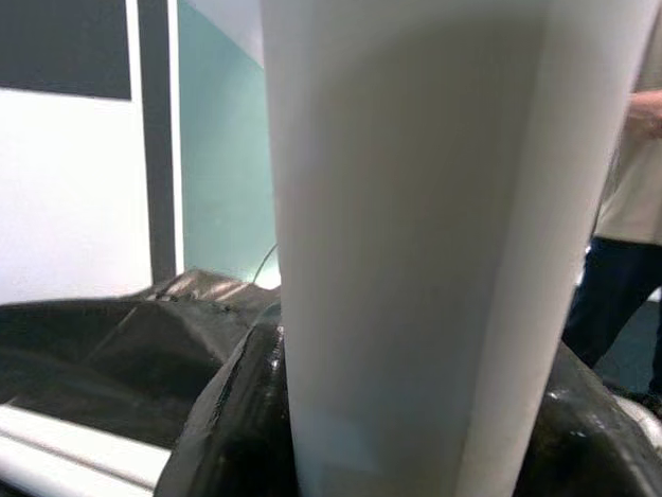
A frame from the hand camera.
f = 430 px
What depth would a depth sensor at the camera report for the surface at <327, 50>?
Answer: Looks like 1.8 inches.
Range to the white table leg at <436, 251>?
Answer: Approximately 2.0 inches.
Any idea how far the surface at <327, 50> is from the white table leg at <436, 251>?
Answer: Around 1.0 inches.
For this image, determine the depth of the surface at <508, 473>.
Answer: It's 2.3 inches away.
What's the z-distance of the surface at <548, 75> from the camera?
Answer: It's roughly 1.7 inches from the lens.
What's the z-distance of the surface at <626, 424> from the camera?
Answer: About 2.4 inches.
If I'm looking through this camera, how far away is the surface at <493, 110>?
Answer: Around 1.8 inches.
